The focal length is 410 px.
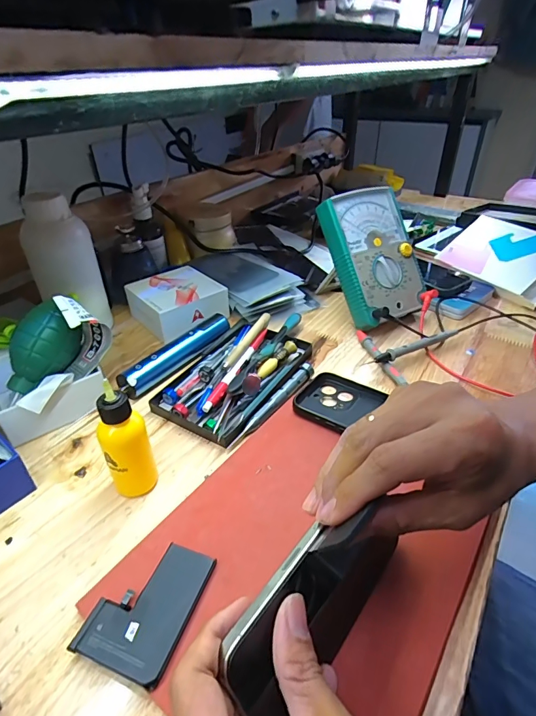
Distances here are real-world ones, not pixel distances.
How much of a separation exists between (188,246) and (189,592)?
1.725ft

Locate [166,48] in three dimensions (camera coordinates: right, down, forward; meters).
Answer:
(-0.060, -0.183, 0.241)

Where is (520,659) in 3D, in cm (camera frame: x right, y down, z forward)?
(23.0, 27.4, 37.2)

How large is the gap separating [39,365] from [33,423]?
0.057 meters

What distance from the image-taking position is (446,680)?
0.230m

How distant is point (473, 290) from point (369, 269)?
190 mm

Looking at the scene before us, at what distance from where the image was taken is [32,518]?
0.319m

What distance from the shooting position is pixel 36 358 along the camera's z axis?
0.395 m

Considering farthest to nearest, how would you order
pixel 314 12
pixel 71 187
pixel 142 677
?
pixel 71 187, pixel 314 12, pixel 142 677

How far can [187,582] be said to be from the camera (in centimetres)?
26.6

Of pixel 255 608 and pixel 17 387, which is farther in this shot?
pixel 17 387

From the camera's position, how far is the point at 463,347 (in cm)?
50.2

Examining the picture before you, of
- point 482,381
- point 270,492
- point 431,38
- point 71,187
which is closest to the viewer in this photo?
point 270,492

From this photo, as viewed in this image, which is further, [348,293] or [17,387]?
[348,293]

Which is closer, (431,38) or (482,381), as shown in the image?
(482,381)

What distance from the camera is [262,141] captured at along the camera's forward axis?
108.3 cm

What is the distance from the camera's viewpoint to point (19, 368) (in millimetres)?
399

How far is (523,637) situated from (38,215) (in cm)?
63.8

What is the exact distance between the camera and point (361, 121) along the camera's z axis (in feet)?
6.463

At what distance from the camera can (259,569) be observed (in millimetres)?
277

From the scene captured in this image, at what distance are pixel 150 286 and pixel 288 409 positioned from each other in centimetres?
27.6

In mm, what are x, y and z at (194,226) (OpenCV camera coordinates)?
(-119, -211, 659)

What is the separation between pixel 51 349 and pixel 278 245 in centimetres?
43.7
